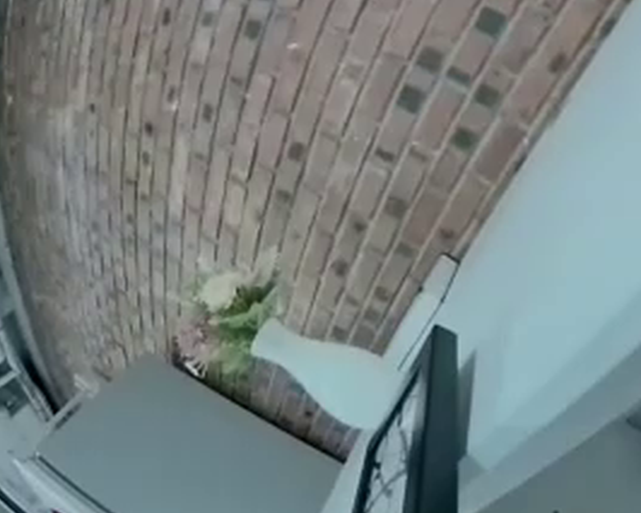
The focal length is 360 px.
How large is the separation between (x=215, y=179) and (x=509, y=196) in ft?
2.189

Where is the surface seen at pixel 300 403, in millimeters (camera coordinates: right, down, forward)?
(-79, 459, 1107)

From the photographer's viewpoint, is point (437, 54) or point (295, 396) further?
point (295, 396)

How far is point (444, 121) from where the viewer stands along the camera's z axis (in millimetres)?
648

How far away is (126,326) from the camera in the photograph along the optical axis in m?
1.382

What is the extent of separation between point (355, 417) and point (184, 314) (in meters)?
0.258

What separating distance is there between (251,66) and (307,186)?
0.910ft

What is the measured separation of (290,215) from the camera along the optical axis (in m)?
0.866

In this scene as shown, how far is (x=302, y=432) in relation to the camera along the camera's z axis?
1166 millimetres

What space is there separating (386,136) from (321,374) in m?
0.473

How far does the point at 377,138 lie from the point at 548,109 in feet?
1.018

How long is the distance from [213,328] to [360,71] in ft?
1.735

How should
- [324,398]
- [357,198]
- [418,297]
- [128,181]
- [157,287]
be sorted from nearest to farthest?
[324,398] < [418,297] < [357,198] < [128,181] < [157,287]

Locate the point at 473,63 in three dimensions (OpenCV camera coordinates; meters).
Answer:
(0.238, -0.344, 0.593)

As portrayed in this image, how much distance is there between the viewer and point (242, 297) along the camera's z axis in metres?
0.474

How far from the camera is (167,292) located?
1.176 metres

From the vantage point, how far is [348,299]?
877 mm

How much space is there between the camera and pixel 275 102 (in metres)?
0.787

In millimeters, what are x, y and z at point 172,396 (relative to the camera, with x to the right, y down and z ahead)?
(-494, 418, 1113)

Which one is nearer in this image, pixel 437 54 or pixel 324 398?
pixel 324 398

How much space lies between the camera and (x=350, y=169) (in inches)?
30.03

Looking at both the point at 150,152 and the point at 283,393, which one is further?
the point at 283,393

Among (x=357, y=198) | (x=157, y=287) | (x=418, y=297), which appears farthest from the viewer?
(x=157, y=287)
